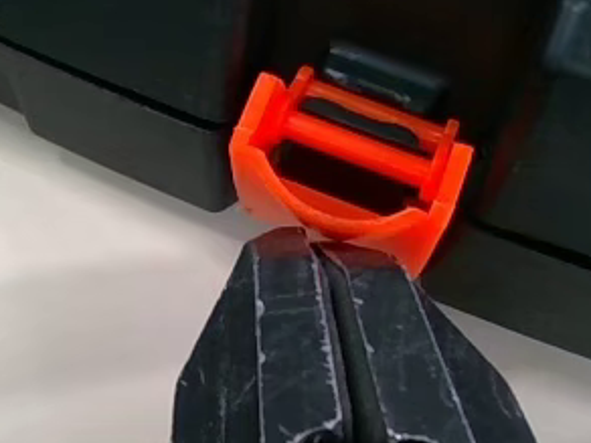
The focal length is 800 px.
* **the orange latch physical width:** 1.9 cm
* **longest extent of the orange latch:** 2.8 cm
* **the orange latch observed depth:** 10.1 cm
